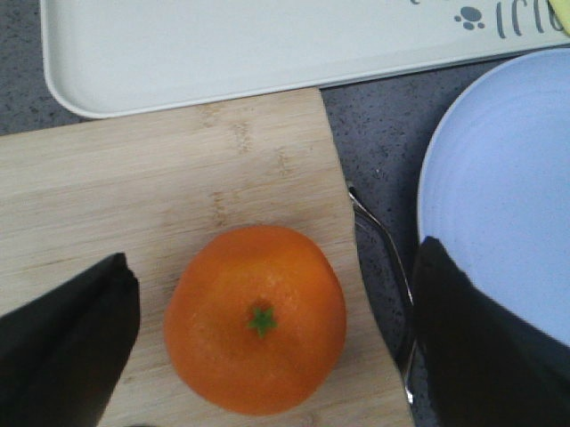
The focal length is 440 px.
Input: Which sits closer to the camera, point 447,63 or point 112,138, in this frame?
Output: Point 112,138 is closest.
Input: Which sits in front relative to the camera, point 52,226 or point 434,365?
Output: That would be point 434,365.
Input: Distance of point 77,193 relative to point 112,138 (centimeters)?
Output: 3.4 cm
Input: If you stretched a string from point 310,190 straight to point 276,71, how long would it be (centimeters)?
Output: Straight line: 8.4 cm.
